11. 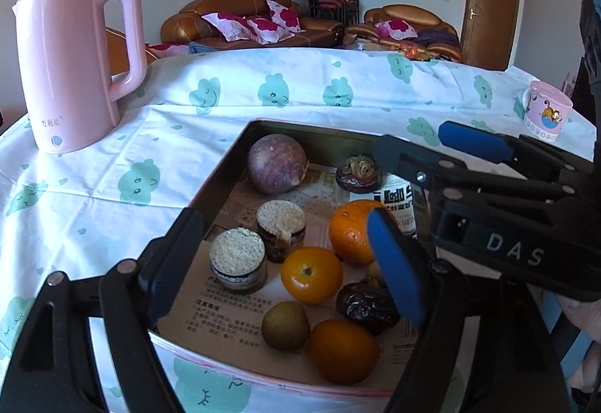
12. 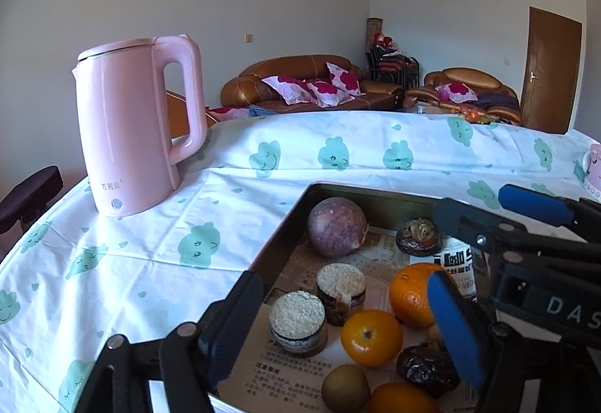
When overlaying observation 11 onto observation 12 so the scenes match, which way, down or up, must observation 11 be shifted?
down

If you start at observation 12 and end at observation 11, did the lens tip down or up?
down

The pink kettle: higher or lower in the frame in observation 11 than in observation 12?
higher

